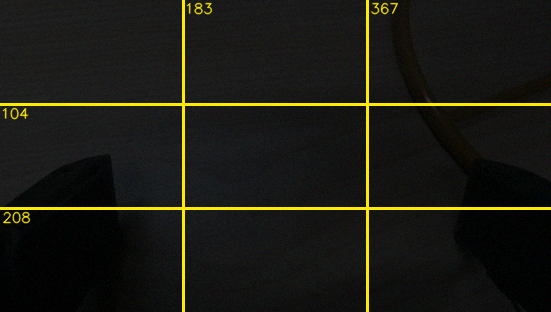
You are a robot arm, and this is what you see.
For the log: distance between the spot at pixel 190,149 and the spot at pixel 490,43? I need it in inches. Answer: about 5.3 in
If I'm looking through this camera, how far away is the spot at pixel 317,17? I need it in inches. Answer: about 6.2 in
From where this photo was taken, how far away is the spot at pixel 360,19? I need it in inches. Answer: about 6.3 in
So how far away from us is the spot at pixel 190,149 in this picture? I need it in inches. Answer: about 5.0 in
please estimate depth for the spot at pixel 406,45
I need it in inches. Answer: about 5.8 in
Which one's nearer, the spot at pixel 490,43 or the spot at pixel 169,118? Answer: the spot at pixel 169,118
